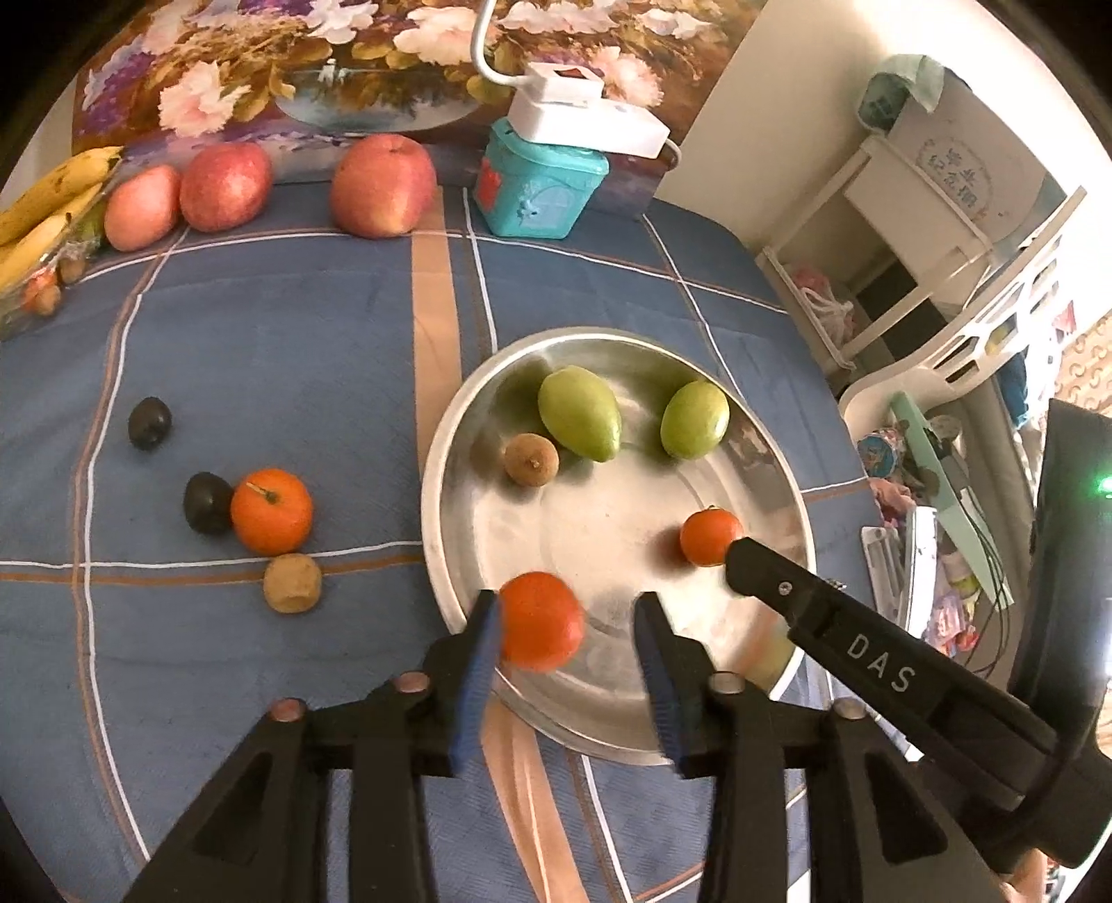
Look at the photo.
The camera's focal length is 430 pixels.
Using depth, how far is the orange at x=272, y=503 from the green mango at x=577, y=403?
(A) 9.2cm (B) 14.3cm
(B)
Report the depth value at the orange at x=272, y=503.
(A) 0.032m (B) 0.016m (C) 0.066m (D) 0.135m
(D)
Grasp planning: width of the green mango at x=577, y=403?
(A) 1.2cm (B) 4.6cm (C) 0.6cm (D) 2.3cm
(B)
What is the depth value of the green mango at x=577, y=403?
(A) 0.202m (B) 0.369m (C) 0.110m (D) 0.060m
(A)
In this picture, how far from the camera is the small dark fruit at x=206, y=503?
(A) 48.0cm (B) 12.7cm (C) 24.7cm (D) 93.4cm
(B)
